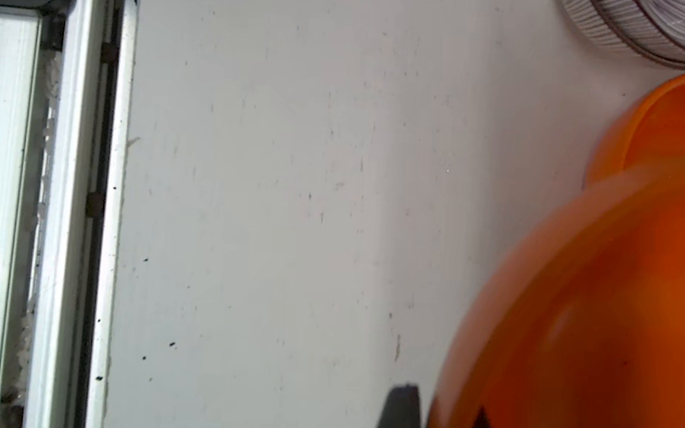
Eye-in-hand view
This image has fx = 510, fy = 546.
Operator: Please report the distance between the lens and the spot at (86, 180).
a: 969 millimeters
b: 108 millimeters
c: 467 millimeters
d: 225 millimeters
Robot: d
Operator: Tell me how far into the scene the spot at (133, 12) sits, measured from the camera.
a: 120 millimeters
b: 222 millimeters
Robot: b
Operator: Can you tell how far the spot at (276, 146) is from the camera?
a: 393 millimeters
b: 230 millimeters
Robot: b
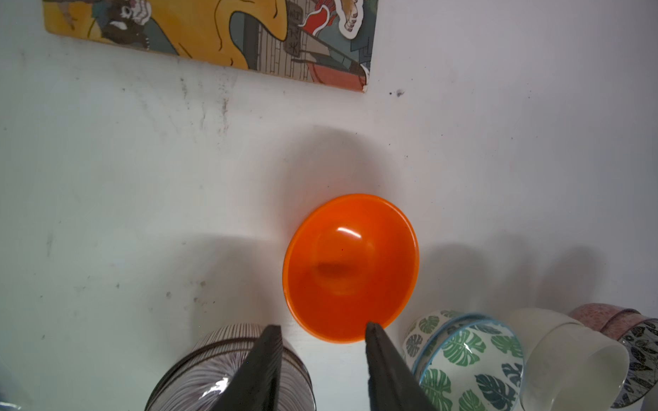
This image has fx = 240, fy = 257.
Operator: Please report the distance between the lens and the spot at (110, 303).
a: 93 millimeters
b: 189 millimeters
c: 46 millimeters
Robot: b
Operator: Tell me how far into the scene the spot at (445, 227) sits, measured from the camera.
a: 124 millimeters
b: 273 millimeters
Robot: b
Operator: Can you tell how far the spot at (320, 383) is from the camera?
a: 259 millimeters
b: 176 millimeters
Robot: a
